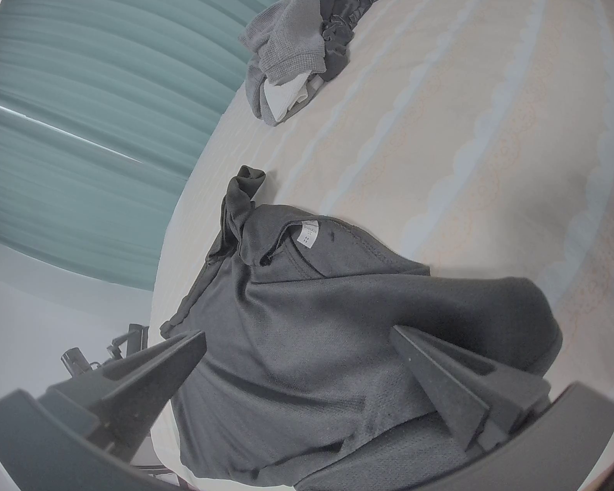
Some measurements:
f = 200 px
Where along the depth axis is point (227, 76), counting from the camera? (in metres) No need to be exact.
1.00 m
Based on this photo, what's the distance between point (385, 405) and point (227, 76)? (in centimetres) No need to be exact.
161 cm
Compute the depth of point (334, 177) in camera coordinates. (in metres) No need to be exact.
0.17 m
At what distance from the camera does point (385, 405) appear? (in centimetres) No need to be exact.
9 cm
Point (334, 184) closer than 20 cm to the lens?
Yes
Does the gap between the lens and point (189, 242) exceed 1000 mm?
No
